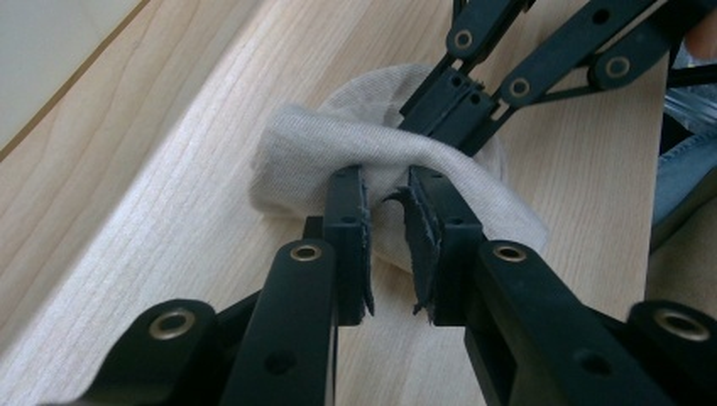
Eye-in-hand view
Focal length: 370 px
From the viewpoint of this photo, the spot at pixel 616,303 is 14.6 cm away.
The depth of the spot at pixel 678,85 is 87.2 cm.
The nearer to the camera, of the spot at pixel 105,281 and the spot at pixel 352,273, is the spot at pixel 352,273.
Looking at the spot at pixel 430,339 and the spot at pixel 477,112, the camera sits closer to the spot at pixel 477,112.
